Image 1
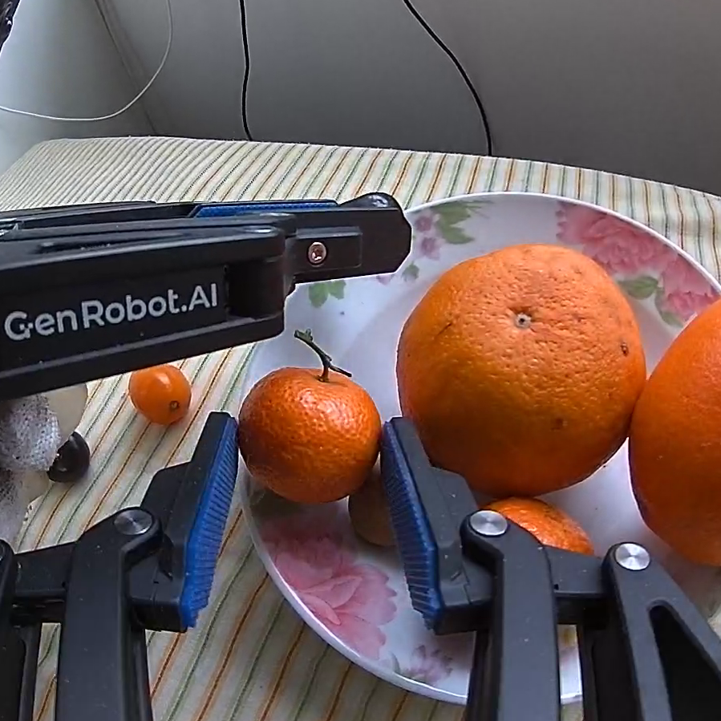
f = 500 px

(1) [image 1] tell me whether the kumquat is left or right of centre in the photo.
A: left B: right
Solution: A
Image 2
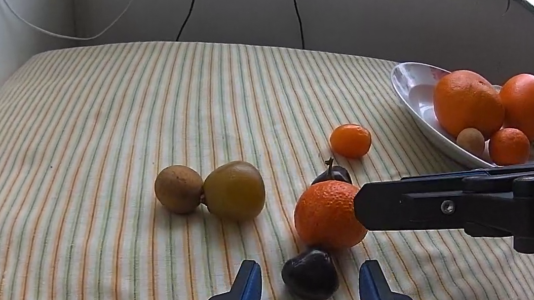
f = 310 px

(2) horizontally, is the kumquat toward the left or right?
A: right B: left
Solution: A
